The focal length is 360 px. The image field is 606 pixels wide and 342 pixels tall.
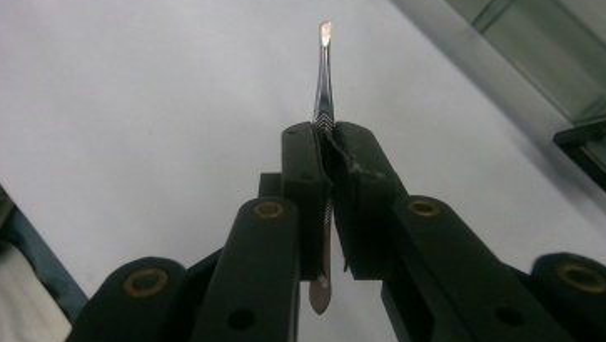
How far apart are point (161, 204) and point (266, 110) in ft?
0.19

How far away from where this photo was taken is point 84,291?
0.518 feet

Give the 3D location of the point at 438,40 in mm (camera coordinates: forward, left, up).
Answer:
(135, -51, 49)

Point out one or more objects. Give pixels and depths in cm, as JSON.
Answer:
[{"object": "box", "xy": [578, 45], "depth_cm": 12.7}, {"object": "small black latch", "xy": [603, 154], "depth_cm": 10.8}, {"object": "tweezers", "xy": [324, 70], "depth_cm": 11.2}]

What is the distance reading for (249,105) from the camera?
14.4cm

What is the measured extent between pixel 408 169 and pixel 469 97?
35mm

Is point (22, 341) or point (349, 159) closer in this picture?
point (349, 159)

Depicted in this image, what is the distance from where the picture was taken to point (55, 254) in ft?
0.52

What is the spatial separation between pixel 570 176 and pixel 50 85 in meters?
0.21

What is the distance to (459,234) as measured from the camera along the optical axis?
6.7cm

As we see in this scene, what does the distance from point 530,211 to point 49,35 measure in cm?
20.9

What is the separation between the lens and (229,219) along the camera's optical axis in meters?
0.15

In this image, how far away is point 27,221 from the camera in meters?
0.16

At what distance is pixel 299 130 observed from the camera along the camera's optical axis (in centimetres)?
10.3

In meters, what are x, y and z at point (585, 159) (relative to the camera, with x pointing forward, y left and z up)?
(0.117, -0.090, 0.004)

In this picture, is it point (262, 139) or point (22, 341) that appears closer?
point (262, 139)

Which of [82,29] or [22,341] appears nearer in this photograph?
[82,29]

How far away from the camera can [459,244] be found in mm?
64
